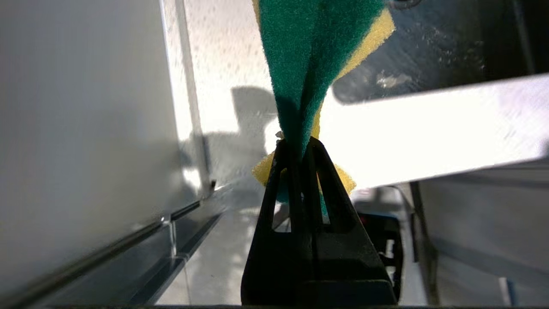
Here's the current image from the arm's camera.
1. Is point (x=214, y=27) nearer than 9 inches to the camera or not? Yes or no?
No.
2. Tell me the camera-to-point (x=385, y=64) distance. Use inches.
21.8 inches.
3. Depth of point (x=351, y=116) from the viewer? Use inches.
11.8 inches.
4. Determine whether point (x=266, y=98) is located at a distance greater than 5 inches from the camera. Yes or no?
Yes.
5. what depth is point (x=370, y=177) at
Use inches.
11.9 inches.
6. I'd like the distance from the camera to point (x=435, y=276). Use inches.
41.0 inches.
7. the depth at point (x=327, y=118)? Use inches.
11.8 inches.
